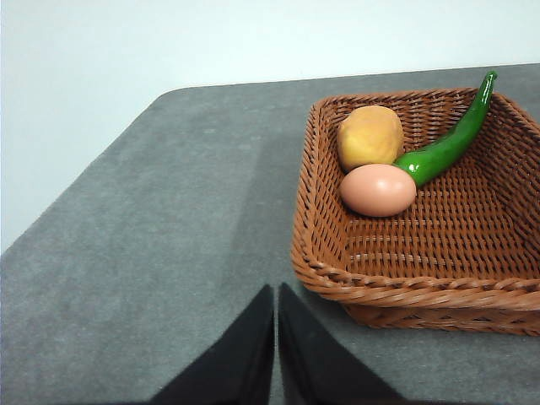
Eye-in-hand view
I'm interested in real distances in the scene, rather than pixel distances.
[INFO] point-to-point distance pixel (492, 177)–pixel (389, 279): 21.7 cm
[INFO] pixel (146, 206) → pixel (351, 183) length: 21.0 cm
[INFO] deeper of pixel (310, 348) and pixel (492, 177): pixel (492, 177)
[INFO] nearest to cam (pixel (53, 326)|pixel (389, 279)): pixel (389, 279)
